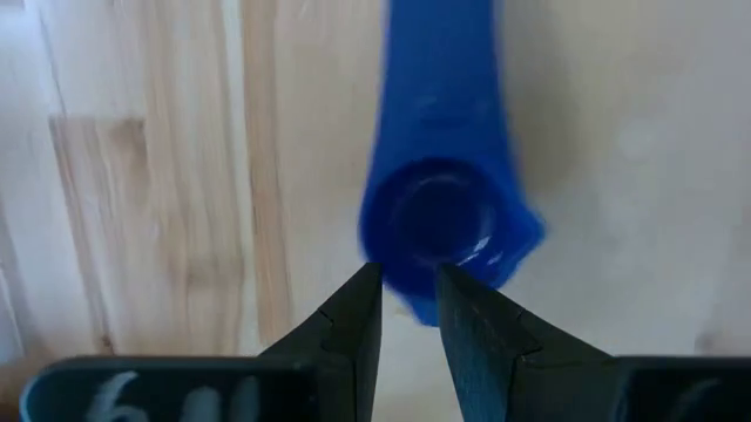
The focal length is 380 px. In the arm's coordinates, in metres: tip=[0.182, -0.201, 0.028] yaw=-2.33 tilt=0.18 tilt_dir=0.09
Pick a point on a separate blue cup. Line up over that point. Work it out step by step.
Separate blue cup: pixel (444, 223)
Where the gripper would land: (416, 251)
Offset right in the picture: about 0.009 m
Offset up in the picture: about 0.010 m
Picture right, in the arm's axes = (cos(yaw), sin(yaw)) = (cos(-2.33), sin(-2.33)) = (-0.688, -0.725)
Picture up, in the arm's axes = (-sin(yaw), cos(yaw)) = (0.725, -0.688)
Move = offset right * picture right + offset up * picture up = 0.009 * (-0.688, -0.725) + 0.010 * (0.725, -0.688) = (0.001, -0.013) m
New position = tip + move = (0.182, -0.201) + (0.001, -0.013) = (0.183, -0.214) m
Distance to move = sqrt(0.001^2 + (-0.013)^2) = 0.013 m
Lined up before moving (within 0.02 m)? 0.013 < 0.02, so yes
